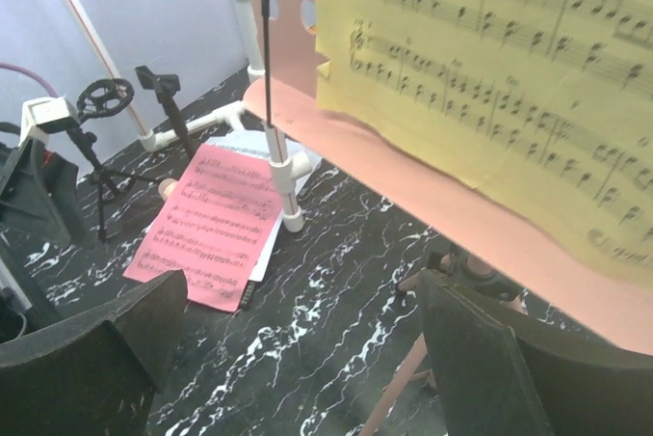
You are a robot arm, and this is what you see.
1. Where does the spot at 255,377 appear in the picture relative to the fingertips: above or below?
Below.
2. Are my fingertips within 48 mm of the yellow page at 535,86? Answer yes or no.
No.
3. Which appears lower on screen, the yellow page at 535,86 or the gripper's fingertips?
The gripper's fingertips.
